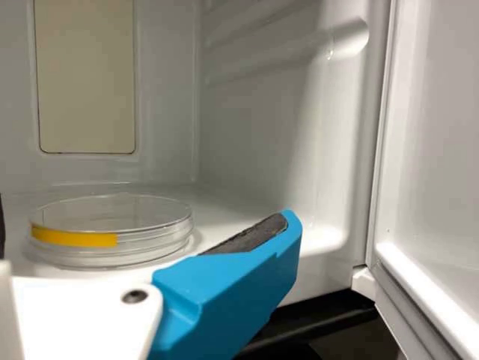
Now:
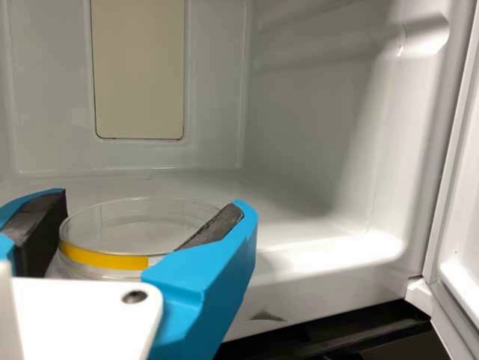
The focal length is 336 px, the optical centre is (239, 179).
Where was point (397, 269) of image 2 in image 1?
[342, 259]
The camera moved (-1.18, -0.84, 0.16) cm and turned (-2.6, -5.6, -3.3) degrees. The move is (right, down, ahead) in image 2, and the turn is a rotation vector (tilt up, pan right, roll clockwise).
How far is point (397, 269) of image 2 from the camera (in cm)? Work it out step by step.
Match in image 1: (342, 259)
Lens distortion: small
Without the rotation = (342, 259) rotated by (2.6, 5.6, 3.3) degrees = (373, 252)
Shift in x = 373 - 397 = -24 px
Pixels from centre = 373 - 239 = 134 px
Depth = (focal length * move right - pixels from centre * move ahead) / shift = (336 * (-1.18) - 134 * 0.16) / (-24) = (-396.48 - 21.44) / (-24) = -417.92 / (-24) = 17.4 cm
